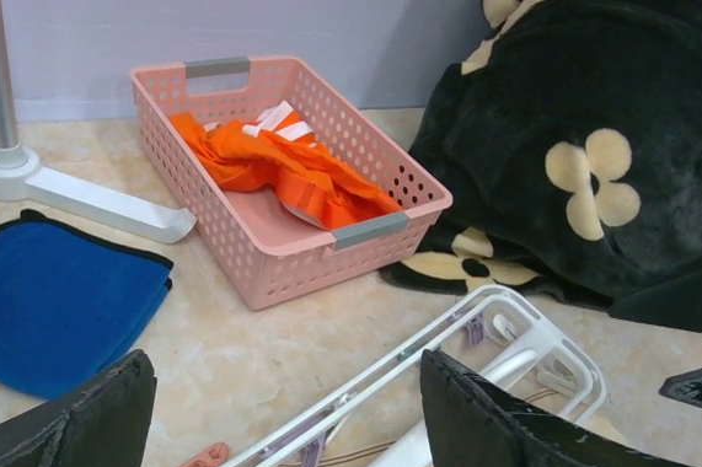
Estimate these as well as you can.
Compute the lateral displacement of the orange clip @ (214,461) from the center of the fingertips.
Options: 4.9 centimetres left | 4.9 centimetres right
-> 4.9 centimetres left
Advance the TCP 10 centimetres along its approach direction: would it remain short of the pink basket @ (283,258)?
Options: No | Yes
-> Yes
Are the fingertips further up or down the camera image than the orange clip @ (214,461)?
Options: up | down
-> up
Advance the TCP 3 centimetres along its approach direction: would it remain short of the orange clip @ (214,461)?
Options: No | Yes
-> Yes
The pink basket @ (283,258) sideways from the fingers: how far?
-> 0.3 centimetres left.
